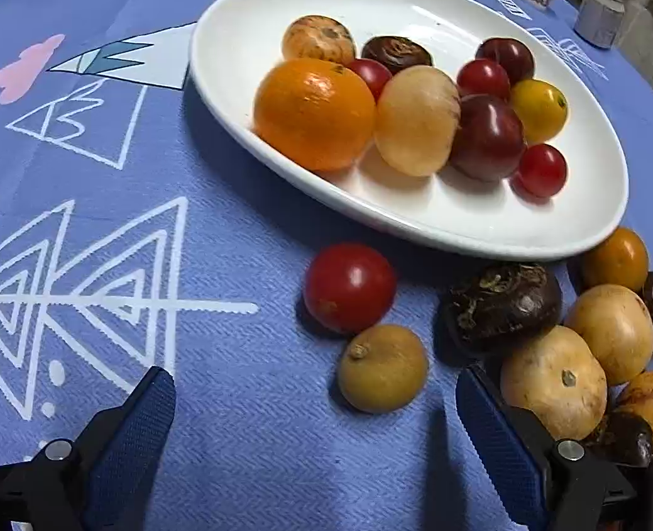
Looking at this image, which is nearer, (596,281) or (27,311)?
(27,311)

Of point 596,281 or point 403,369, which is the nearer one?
point 403,369

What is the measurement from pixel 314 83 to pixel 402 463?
133 mm

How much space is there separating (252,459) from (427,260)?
0.103 meters

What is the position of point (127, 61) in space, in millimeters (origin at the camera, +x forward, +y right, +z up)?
(196, -125, 129)

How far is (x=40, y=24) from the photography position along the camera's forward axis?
0.217m

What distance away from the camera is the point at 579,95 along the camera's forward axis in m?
0.212

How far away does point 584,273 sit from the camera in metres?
0.159

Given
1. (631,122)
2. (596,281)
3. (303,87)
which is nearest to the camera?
(303,87)

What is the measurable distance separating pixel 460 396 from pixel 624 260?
0.357 ft

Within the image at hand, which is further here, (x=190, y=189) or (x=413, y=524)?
(x=190, y=189)

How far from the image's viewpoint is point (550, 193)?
168mm

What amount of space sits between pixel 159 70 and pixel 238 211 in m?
0.121

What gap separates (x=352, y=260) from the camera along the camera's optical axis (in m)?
0.120

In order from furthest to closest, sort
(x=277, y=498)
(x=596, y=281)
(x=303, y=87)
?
(x=596, y=281) → (x=303, y=87) → (x=277, y=498)

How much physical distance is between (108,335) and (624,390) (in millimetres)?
204

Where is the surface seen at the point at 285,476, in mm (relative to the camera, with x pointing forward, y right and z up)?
(108, -12, -66)

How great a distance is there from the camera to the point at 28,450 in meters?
0.092

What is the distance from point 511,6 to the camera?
14.94 inches

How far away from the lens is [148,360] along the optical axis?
0.387 feet

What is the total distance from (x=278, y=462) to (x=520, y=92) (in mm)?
213

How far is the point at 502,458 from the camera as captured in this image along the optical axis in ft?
0.267

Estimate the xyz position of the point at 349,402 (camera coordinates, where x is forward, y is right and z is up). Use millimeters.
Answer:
(124, 8, -46)
